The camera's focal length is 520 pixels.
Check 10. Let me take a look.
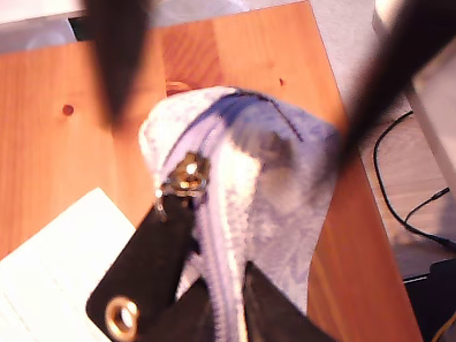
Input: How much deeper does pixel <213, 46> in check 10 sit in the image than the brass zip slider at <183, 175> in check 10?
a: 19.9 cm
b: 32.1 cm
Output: b
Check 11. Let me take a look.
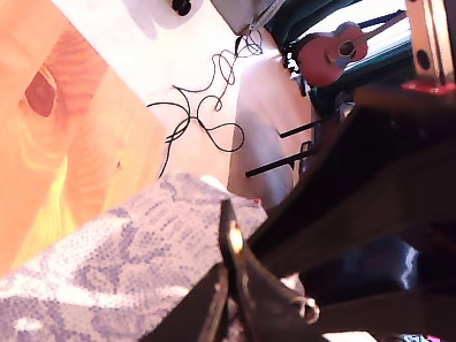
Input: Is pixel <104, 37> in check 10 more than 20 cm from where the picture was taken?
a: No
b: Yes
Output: a
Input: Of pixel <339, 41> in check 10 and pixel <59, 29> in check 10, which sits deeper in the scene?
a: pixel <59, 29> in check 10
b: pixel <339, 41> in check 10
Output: b
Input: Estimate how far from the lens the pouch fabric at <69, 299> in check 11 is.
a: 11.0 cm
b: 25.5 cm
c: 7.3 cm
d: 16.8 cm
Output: d
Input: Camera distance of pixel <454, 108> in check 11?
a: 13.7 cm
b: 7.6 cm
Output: a
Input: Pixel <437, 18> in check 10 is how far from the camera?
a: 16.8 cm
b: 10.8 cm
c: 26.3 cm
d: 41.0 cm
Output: b
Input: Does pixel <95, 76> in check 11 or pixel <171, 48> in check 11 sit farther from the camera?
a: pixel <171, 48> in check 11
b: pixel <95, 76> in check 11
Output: a
